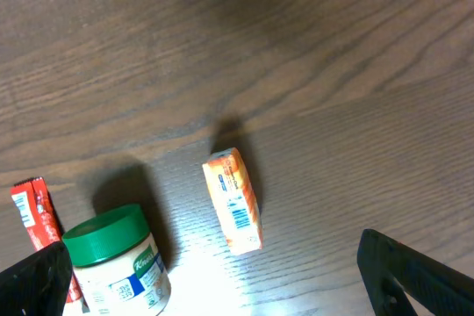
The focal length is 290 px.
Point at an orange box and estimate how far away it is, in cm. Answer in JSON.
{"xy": [226, 175], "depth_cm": 20.6}
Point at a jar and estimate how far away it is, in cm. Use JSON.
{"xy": [118, 268], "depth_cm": 20.9}
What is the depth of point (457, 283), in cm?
6.0
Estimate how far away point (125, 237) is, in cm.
21.4
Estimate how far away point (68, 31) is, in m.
0.252
